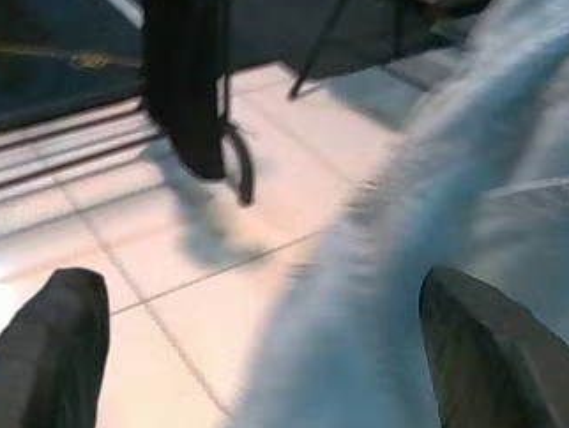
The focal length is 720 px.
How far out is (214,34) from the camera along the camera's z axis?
1.08 metres

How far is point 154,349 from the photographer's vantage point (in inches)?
42.81

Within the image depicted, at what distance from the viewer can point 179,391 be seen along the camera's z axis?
1.03 meters

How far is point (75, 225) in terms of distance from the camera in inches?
51.29
